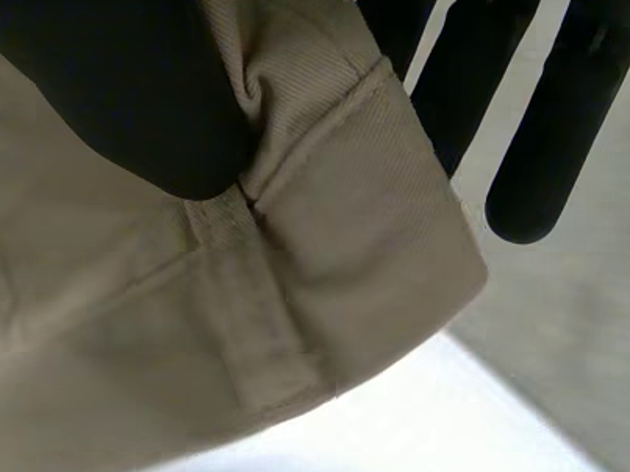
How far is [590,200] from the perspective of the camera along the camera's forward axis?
21.49 inches

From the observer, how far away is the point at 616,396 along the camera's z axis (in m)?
0.521

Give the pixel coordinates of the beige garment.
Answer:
[149, 307]

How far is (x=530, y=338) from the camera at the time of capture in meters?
0.571

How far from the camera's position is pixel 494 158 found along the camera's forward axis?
60.1cm

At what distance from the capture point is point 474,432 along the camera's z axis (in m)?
0.461

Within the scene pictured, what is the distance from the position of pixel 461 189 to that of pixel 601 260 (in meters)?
0.150

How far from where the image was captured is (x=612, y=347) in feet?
1.723

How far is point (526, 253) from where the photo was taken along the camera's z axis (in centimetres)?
58.0

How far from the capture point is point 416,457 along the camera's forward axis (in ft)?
1.352

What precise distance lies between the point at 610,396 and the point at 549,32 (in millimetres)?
338

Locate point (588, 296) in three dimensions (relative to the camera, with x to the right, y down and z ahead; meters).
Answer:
(0.243, 0.053, 0.541)

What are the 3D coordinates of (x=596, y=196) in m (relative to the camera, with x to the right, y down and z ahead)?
(0.251, -0.036, 0.542)
